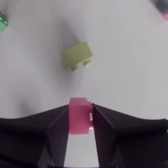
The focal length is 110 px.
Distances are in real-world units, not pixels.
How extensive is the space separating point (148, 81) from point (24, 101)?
0.193 metres

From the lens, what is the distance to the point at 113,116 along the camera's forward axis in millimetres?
65

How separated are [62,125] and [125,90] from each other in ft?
0.353

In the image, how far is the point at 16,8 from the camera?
125 mm

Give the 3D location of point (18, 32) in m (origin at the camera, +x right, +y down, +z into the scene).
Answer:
(-0.104, -0.080, 0.130)

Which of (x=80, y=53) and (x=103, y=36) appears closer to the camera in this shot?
(x=80, y=53)

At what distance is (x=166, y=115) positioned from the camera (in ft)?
0.513

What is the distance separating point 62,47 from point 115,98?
4.06 inches

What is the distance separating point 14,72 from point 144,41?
8.28 inches

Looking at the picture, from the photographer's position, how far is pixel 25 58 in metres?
0.134

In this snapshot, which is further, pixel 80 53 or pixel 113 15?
pixel 113 15

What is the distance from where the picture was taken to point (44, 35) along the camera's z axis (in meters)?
0.134

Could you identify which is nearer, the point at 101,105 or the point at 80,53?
the point at 80,53

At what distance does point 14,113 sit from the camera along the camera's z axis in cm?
13.8

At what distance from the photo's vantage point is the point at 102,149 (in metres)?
0.063

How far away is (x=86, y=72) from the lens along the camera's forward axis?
0.141 meters

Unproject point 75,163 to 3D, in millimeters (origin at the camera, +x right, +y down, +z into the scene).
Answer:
(-15, 145, 151)

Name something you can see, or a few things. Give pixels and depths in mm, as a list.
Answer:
- olive brick (77, 56): 108 mm
- pink brick (79, 122): 96 mm
- white table (148, 70): 147 mm
